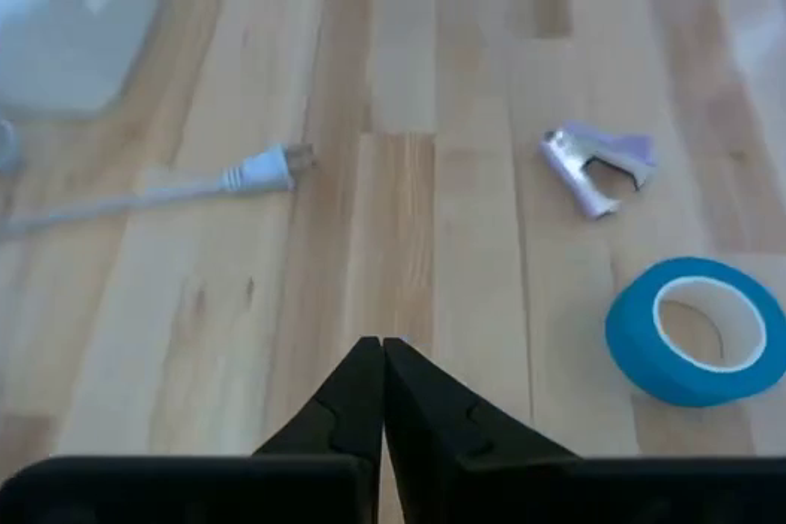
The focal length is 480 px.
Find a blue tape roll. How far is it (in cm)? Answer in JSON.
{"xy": [698, 282], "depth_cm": 20.9}
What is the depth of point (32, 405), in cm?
23.7
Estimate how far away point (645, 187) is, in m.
0.257
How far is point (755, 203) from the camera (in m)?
0.247
